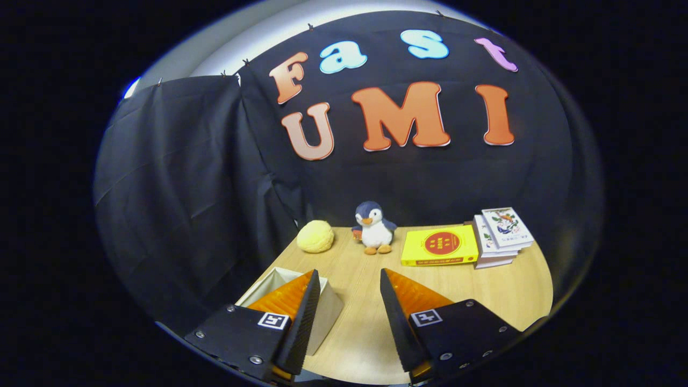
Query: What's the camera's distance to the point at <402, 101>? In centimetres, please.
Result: Roughly 55.7 centimetres.
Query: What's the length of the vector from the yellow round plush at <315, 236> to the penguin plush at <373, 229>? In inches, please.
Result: I get 9.4 inches.
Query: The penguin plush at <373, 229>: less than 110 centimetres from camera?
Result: Yes.
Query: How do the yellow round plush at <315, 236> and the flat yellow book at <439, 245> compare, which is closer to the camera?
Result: The flat yellow book is closest.
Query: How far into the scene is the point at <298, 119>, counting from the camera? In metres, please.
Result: Somewhere near 0.791 metres.
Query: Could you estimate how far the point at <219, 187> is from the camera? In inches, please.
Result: 31.8 inches from the camera.
